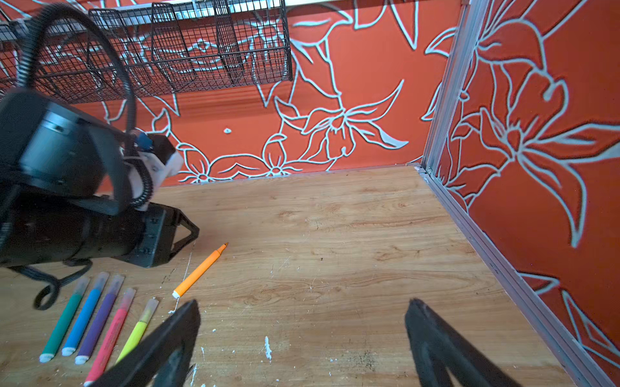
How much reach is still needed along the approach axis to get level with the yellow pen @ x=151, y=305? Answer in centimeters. Approx. 18.5cm
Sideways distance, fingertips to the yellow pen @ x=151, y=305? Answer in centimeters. Left by 25.3cm
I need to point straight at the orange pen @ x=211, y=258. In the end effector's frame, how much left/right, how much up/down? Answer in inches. Left by 6.9in, down by 8.8in
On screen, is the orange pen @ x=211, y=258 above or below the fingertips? Above
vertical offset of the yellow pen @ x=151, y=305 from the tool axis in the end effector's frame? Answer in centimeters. Down by 24.6cm
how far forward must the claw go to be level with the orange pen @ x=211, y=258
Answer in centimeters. Approx. 26.4cm
